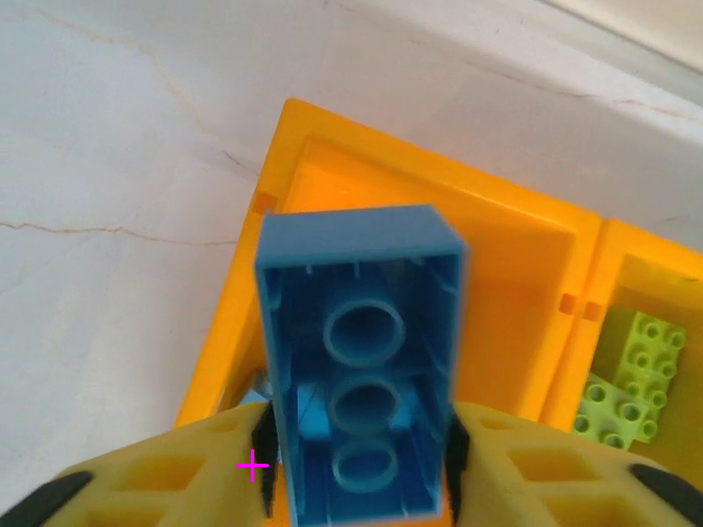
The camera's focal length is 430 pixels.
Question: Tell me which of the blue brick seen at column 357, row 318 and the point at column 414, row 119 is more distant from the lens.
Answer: It would be the point at column 414, row 119.

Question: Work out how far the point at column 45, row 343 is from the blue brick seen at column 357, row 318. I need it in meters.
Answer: 0.182 metres or so.

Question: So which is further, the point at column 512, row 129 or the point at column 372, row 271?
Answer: The point at column 512, row 129 is farther.

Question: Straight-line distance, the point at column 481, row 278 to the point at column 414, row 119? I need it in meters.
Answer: Roughly 0.088 metres.

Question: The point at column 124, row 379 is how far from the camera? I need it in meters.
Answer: I'd say 0.203 metres.

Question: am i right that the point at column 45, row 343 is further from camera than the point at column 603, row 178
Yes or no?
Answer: No

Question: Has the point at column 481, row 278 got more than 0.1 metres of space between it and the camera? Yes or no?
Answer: Yes

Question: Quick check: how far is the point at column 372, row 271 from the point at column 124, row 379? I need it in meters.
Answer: About 0.172 metres.

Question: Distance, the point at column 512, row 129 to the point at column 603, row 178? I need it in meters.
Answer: Just about 0.061 metres.

